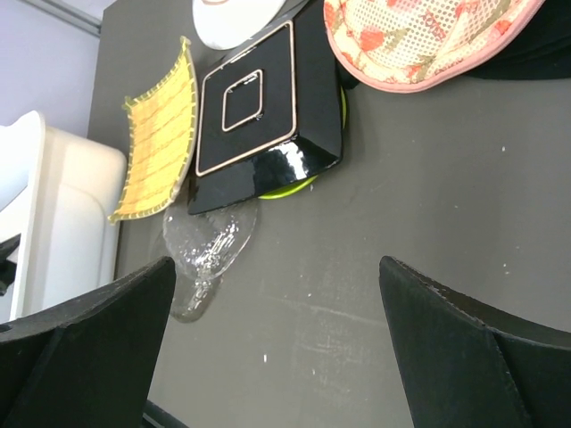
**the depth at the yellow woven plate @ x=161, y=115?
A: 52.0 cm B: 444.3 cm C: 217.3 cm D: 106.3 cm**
A

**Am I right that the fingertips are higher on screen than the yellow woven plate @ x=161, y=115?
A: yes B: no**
B

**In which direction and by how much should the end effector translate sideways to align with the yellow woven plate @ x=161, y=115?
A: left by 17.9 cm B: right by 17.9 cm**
A

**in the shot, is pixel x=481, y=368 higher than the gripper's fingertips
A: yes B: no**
B

